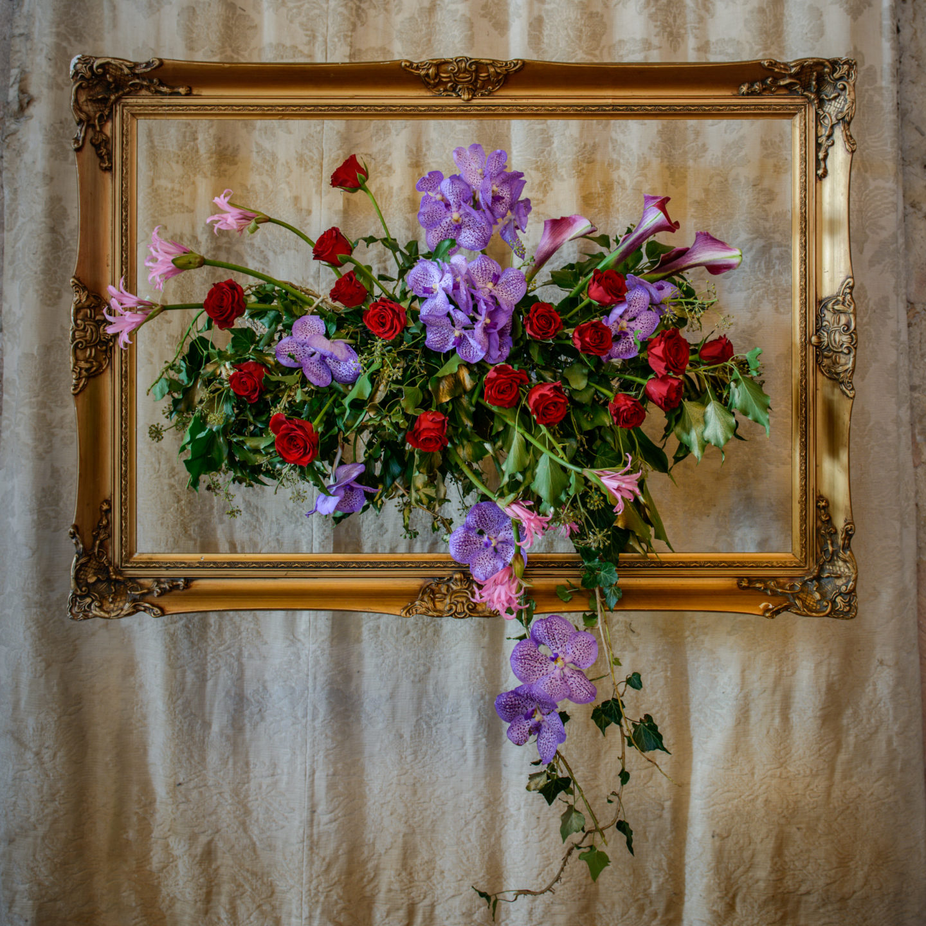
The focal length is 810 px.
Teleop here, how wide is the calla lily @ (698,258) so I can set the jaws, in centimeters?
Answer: 4.3 centimeters
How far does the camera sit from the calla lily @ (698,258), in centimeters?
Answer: It's 82.3 centimeters away.
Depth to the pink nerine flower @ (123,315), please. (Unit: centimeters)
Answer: Roughly 83.2 centimeters.
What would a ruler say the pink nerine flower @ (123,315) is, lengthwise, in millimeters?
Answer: Roughly 73 millimeters at its longest.
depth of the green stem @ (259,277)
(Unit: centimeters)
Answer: 82.2 centimeters.
